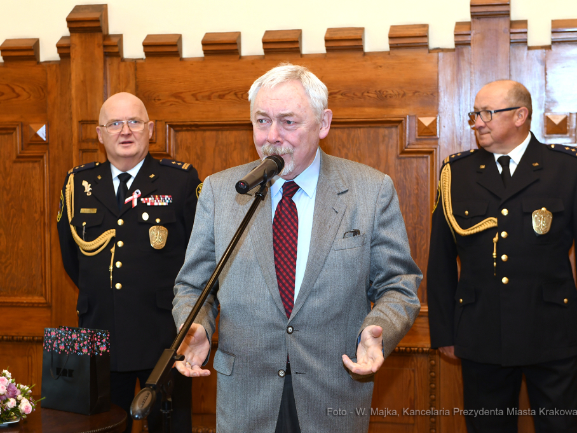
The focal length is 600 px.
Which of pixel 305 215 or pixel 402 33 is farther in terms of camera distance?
pixel 402 33

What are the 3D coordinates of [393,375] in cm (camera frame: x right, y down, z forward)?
(57, 86, 327)

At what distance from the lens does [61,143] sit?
3.48 meters

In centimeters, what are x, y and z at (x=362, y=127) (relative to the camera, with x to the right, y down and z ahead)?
(40, -48, 326)

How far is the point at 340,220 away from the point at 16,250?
2.53 m

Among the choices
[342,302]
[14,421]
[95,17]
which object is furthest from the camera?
[95,17]

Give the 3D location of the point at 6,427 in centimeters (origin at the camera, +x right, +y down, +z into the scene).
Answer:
(-96, 72, 203)

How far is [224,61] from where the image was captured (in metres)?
3.32

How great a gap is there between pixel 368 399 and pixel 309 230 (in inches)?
20.9

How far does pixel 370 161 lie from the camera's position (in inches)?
129

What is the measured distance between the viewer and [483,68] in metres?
3.11

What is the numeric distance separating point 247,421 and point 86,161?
7.16 feet

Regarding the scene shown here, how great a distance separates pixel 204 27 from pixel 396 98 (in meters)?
1.16

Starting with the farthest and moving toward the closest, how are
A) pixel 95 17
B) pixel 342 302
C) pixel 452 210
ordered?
pixel 95 17 > pixel 452 210 > pixel 342 302

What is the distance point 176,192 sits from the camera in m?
2.88

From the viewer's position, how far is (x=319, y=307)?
1.70 m

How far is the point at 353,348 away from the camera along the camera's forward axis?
1.77 m

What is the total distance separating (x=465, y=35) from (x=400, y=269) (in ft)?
5.91

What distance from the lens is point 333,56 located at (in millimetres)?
3234

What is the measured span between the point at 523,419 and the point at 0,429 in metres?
2.51

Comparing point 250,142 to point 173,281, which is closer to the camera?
point 173,281

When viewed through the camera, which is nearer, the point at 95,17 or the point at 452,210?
the point at 452,210

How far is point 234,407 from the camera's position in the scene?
1737 millimetres
